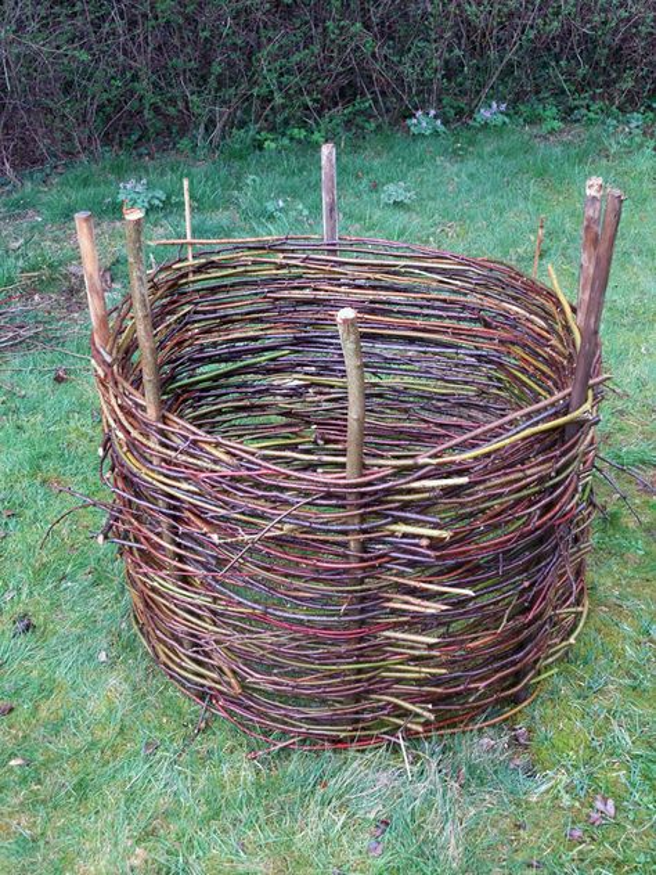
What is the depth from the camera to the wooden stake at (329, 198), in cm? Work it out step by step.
Opposite edges: (327, 143), (331, 242)
Real size across the line of sight ≈ 34.3 cm
Size in the image = √((331 - 327)² + (242 - 143)²) = 99 px
Focal length ≈ 950 px
Depth = focal length × real size / size in the image = 950 × 34.3 / 99 = 329.1 cm
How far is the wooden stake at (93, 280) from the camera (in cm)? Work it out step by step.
Opposite edges: (81, 211), (105, 350)
Real size across the line of sight ≈ 37.3 cm
Size in the image = √((105 - 81)² + (350 - 211)²) = 141 px
Depth = focal length × real size / size in the image = 950 × 37.3 / 141 = 251.3 cm
